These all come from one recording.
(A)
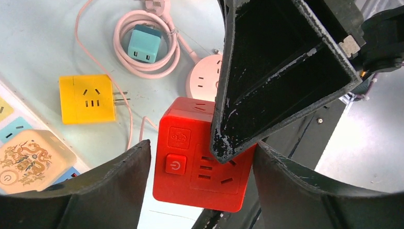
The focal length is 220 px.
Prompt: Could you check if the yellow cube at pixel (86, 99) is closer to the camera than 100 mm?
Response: No

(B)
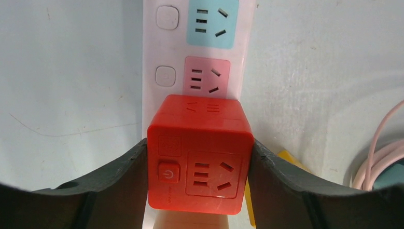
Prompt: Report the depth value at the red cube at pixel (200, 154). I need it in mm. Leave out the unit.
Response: 121

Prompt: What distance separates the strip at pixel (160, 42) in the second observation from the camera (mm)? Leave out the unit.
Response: 161

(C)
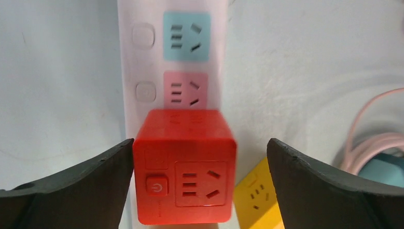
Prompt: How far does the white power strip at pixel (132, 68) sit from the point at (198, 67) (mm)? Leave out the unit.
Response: 50

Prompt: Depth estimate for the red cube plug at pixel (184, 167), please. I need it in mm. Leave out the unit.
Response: 119

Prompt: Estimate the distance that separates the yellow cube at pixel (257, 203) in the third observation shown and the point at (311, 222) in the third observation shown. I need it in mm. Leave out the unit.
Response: 112

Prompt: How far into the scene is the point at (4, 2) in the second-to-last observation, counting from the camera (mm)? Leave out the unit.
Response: 186

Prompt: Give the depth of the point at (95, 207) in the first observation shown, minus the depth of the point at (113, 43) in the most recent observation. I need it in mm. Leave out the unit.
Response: -118

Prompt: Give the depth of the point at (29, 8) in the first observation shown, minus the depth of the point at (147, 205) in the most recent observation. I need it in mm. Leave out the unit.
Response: 188

